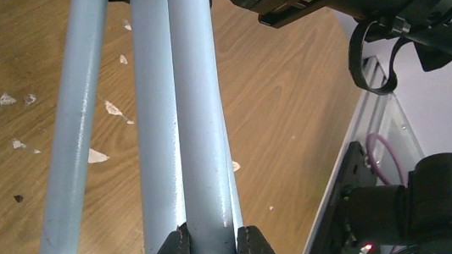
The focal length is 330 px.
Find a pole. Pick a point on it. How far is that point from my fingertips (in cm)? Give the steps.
Where the fingertips would meet: at (217, 249), depth ≈ 9.5 cm
Pole: at (66, 185), depth ≈ 11.5 cm
Forward = object depth - fingertip depth = 11.5 - 9.5 = 2.0 cm
Right of the fingertips ≈ -5.2 cm
Down from the fingertips ≈ -1.5 cm
Total distance = √(forward² + right² + down²) = √(2.0² + (-5.2)² + (-1.5)²) = 5.8 cm
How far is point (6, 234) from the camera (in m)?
0.159
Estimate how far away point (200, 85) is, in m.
0.082
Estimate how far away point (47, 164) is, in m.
0.179
